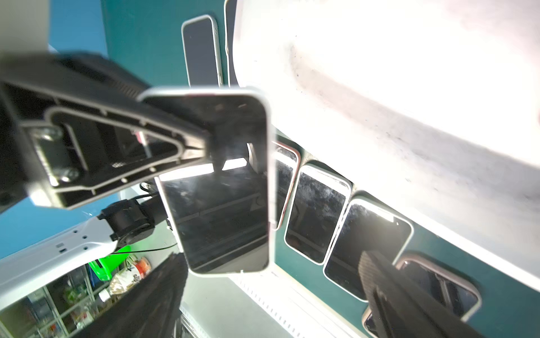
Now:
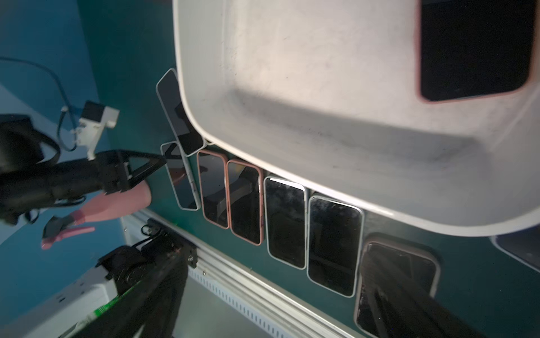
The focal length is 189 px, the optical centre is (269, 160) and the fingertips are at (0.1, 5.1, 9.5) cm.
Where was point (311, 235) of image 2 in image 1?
[341, 236]
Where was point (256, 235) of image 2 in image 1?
[275, 220]
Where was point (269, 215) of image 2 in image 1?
[296, 205]
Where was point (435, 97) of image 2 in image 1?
out of view
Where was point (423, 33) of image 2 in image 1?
out of view
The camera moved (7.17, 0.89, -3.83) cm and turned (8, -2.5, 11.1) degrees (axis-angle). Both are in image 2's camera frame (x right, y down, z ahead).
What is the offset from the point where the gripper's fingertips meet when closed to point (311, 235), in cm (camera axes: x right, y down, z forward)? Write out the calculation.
In image 1: (341, 236)
Lens distortion: small
Without the rotation = (341, 236) rotated by (-8, 2.5, -11.1) degrees = (373, 252)
Parallax in x = 373 - 311 = 62 px
Pixels from centre = 373 - 269 = 104 px
Depth = (focal length * move right - pixels from centre * move ahead) / parallax = (189 * 7.17 - 104 * (-3.83)) / 62 = (1355.13 - (-398.32)) / 62 = 1753.45 / 62 = 28.3 cm
Right of the camera ≈ 6.3 cm
Down from the camera ≈ 10.5 cm
From the fingertips = (right, down, depth) - fingertips = (6.3, 10.5, 28.3) - (0.1, 5.1, 9.5) = (6.2, 5.4, 18.8) cm
Between the fingers? no
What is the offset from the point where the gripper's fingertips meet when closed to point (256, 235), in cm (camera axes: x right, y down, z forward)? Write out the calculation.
In image 1: (275, 220)
Lens distortion: small
Without the rotation = (275, 220) rotated by (-8, 2.5, -11.1) degrees = (299, 247)
Parallax in x = 299 - 256 = 43 px
Pixels from centre = 299 - 269 = 30 px
Depth = (focal length * move right - pixels from centre * move ahead) / parallax = (189 * 7.17 - 30 * (-3.83)) / 43 = (1355.13 - (-114.9)) / 43 = 1470.03 / 43 = 34.2 cm
Right of the camera ≈ -2.3 cm
Down from the camera ≈ 12.5 cm
From the fingertips = (right, down, depth) - fingertips = (-2.3, 12.5, 34.2) - (0.1, 5.1, 9.5) = (-2.4, 7.4, 24.7) cm
Between the fingers? no
